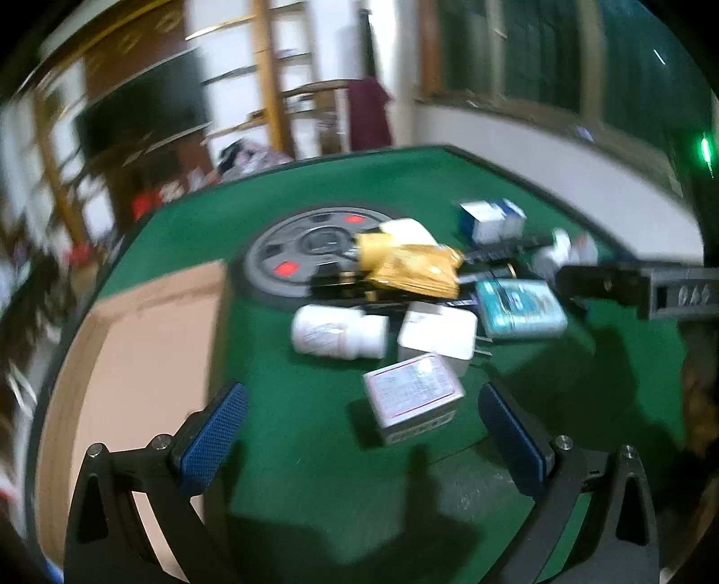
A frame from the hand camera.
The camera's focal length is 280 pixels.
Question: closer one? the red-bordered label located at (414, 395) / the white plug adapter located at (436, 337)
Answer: red-bordered label

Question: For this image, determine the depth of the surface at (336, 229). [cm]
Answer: 38.8

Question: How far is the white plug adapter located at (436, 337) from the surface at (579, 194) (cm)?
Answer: 120.1

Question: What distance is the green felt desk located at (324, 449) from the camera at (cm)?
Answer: 16.9

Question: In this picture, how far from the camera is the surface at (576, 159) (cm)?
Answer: 78.2

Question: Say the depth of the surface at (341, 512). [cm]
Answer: 13.5

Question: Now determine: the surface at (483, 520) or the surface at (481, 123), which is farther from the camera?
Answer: surface at (481, 123)

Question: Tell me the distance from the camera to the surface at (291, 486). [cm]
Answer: 14.9

